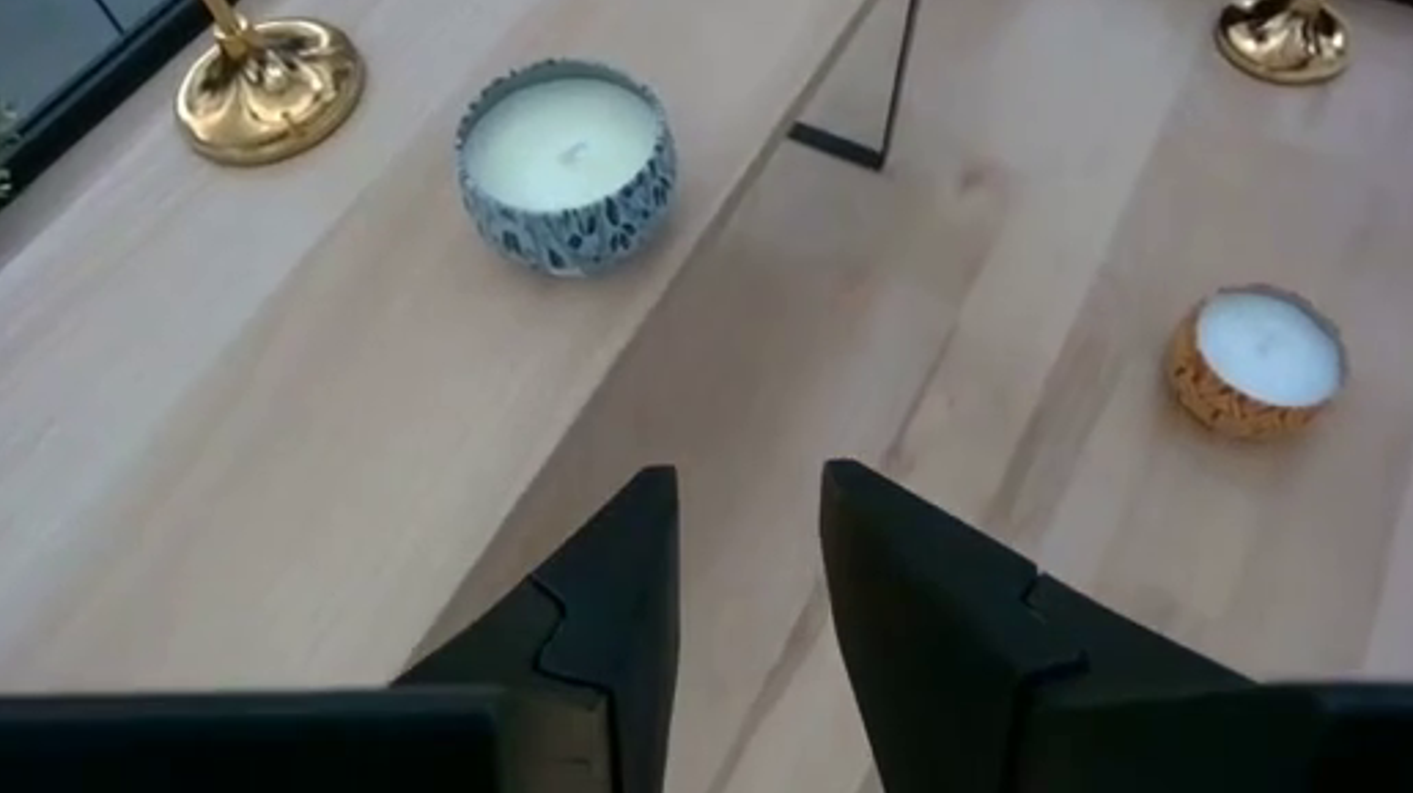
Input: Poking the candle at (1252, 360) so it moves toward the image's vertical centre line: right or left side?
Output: right
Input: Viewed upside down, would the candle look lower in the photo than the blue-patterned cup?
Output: no
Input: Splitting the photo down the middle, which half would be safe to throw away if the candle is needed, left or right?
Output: left
